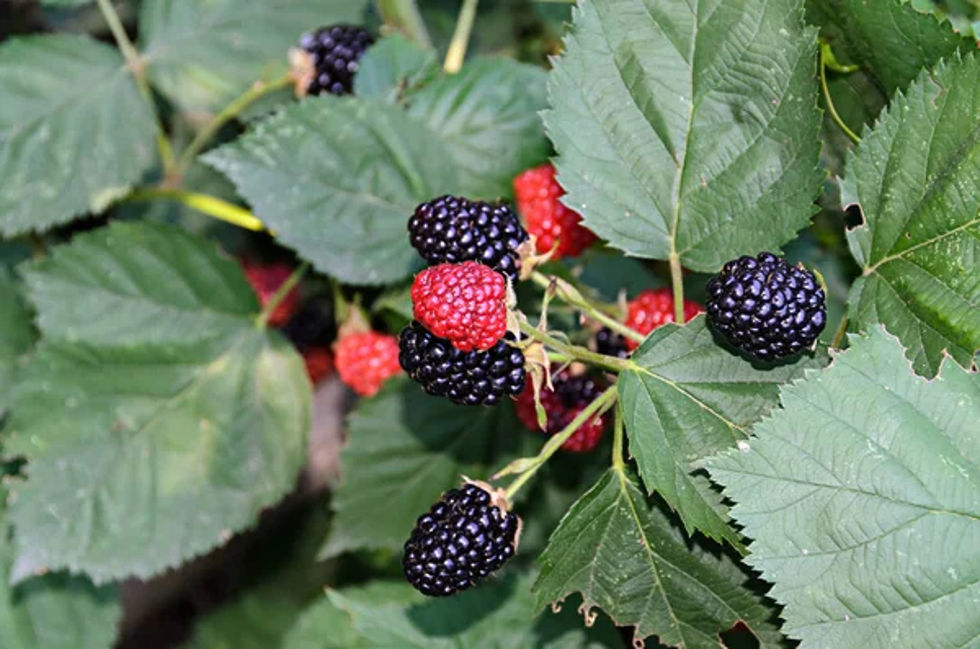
the ripe black blackberry @ (461, 368) length: 2.2 centimeters
the cluster of blackberries @ (463, 246) distance from viewpoint: 27.1 centimeters
the cluster of blackberries @ (463, 246) longest visible dimension: 3.6 centimeters
distance the cluster of blackberries @ (463, 246) to the ripe black blackberry @ (461, 368): 2.4 centimeters
